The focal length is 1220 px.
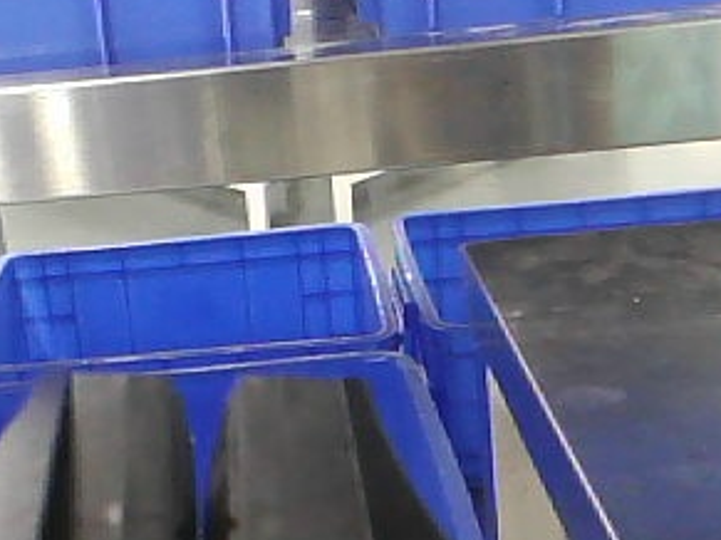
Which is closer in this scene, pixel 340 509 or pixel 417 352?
pixel 340 509

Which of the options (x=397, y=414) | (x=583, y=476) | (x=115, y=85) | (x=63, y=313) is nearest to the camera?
(x=583, y=476)

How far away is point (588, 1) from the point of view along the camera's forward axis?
66.4cm

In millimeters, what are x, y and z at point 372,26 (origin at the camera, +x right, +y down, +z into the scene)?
(7, -133, 668)

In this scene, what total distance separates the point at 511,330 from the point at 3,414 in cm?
63.2

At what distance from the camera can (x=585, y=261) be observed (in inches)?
24.13

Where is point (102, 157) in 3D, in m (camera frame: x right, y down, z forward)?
(-0.127, -0.056, 0.596)

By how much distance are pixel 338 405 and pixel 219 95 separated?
49.5 centimetres

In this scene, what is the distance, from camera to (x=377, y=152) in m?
0.611

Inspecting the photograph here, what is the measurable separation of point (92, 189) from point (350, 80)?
14.0cm

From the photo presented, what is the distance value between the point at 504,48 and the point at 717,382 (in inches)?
7.50

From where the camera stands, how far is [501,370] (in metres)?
0.540

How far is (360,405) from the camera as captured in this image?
114mm

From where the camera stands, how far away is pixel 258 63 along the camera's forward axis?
0.595 meters

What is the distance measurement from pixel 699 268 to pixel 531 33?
13.4 centimetres

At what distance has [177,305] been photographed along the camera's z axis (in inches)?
56.17

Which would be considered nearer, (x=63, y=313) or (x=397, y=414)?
(x=397, y=414)

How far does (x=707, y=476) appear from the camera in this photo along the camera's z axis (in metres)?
0.438

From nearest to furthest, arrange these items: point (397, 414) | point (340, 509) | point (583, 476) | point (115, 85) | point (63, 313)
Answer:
point (340, 509) → point (583, 476) → point (115, 85) → point (397, 414) → point (63, 313)

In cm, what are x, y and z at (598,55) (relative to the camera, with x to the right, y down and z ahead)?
(11.2, -10.3, 60.4)

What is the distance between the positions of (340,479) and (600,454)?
364 millimetres

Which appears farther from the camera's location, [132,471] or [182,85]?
[182,85]

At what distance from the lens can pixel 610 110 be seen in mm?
614
